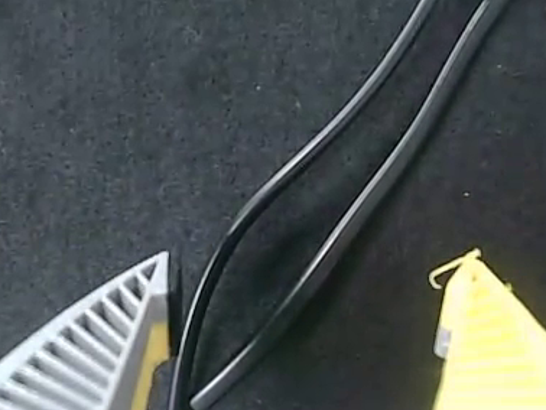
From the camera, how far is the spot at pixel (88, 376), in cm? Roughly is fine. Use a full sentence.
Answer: The range from the camera to the spot at pixel (88, 376) is 10cm.
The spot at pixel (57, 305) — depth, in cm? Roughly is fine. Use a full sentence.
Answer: The spot at pixel (57, 305) appears at a camera distance of 15cm.
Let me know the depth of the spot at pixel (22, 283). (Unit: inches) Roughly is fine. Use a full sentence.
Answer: Along the camera's viewing axis, the spot at pixel (22, 283) is 6in out.
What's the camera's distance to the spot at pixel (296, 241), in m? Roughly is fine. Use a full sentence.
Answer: The range from the camera to the spot at pixel (296, 241) is 0.15m.
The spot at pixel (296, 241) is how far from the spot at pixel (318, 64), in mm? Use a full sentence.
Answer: The spot at pixel (318, 64) and the spot at pixel (296, 241) are 40mm apart.
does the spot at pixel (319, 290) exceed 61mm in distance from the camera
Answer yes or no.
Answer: Yes.
